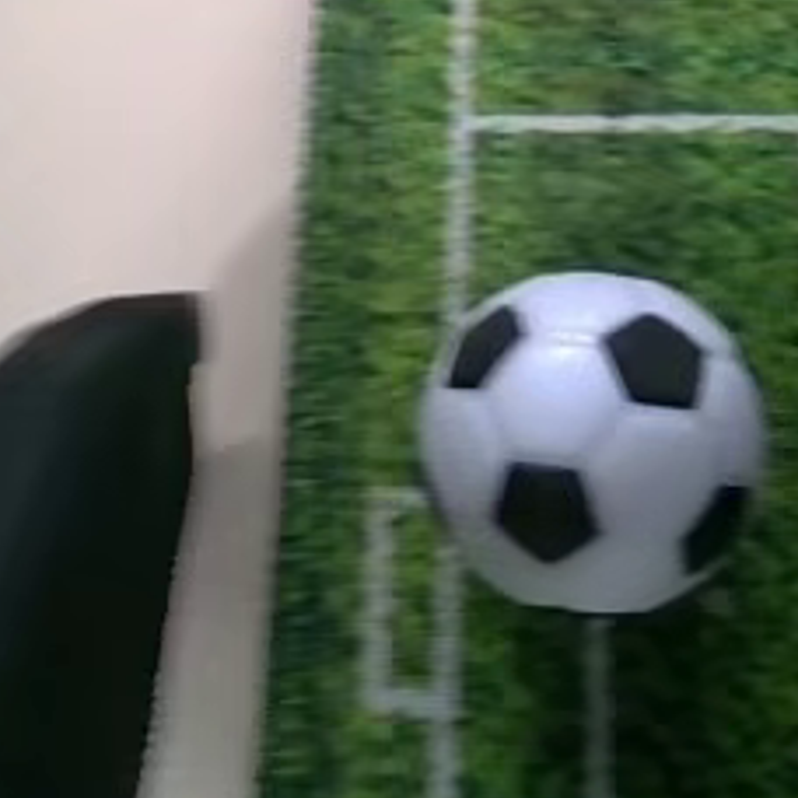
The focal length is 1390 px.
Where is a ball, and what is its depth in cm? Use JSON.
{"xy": [593, 439], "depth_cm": 8.5}
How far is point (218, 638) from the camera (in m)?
0.096
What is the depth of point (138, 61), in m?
0.119
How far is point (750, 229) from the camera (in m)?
0.109
